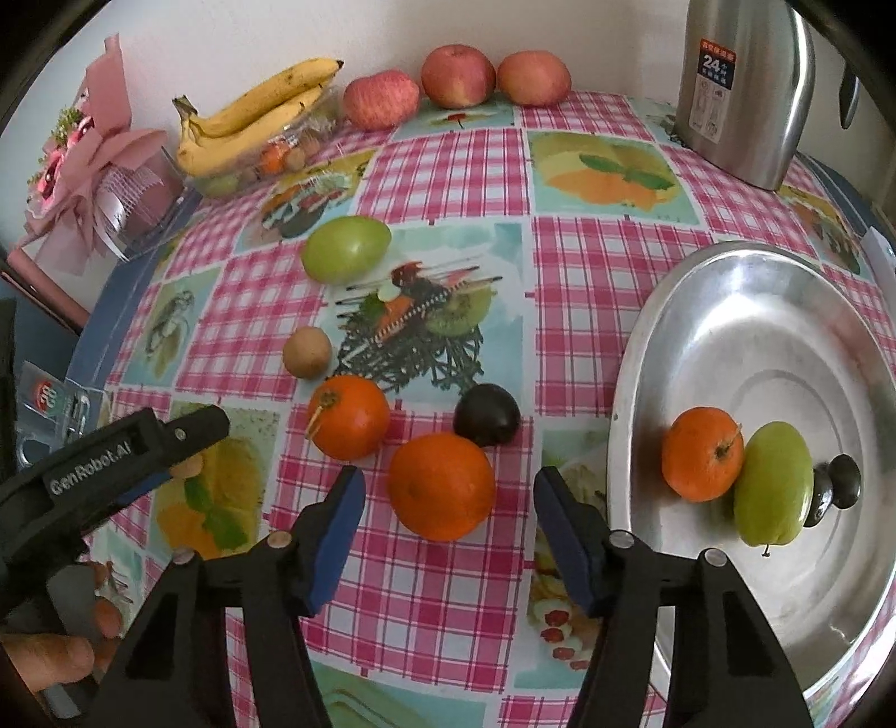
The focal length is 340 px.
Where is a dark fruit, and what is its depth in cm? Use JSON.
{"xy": [486, 413], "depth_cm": 12.9}
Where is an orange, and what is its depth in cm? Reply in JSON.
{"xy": [440, 484], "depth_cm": 11.0}
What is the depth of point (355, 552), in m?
0.137
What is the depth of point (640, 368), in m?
0.109
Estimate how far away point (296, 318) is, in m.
0.197
